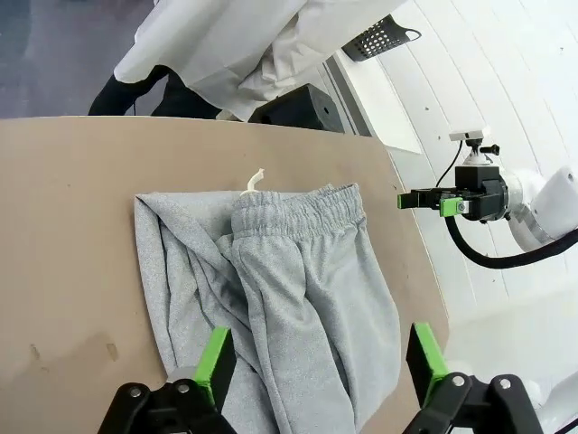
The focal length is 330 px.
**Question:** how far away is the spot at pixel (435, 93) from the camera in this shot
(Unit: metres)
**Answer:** 1.533 metres.

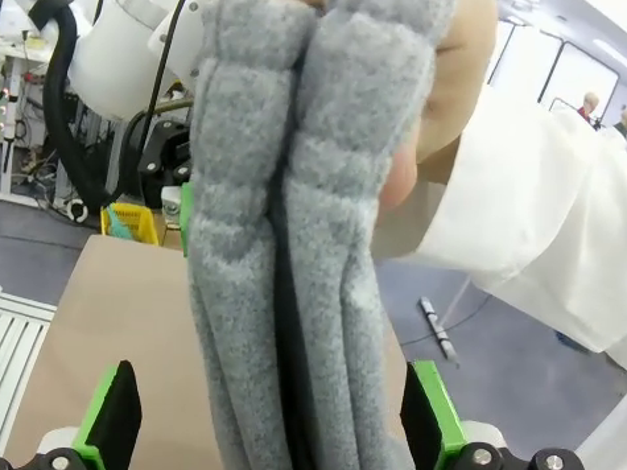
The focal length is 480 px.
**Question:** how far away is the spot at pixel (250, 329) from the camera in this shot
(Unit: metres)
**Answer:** 0.095 metres.

